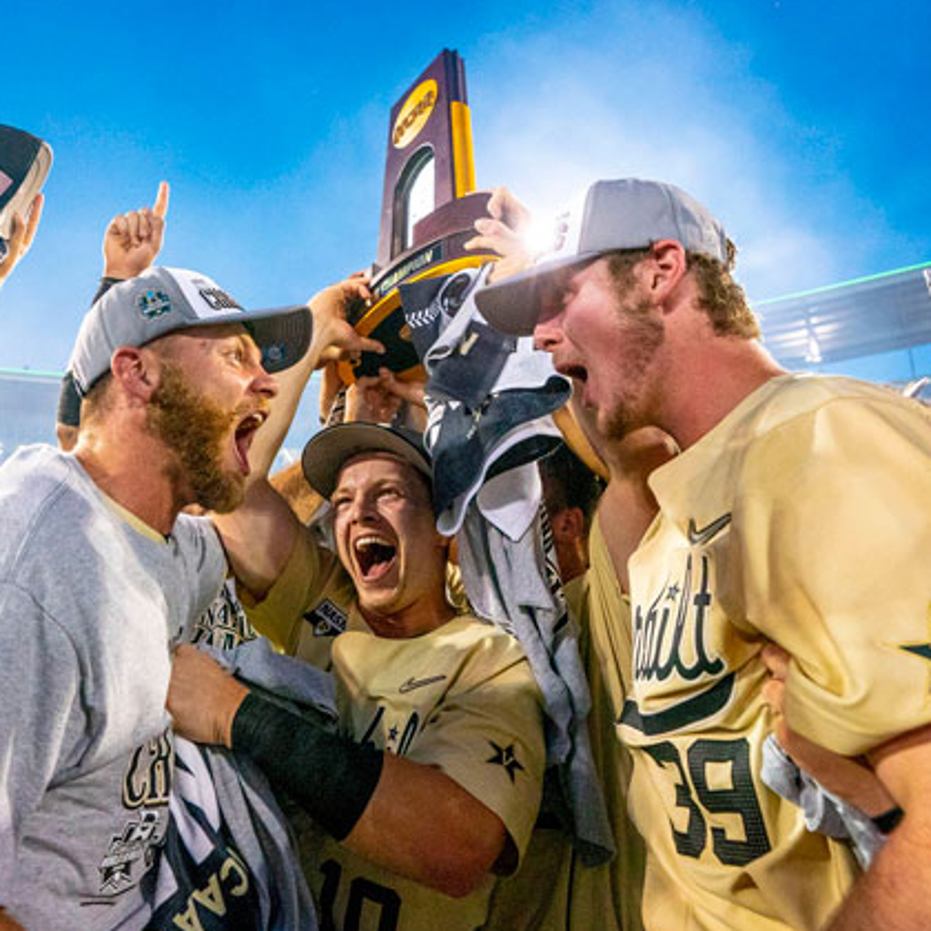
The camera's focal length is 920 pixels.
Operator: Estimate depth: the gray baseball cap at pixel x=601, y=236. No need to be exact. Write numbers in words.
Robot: Ninety-five centimetres
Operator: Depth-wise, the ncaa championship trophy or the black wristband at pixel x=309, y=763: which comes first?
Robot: The black wristband
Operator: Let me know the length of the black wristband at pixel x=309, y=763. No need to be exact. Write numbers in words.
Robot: Sixteen centimetres
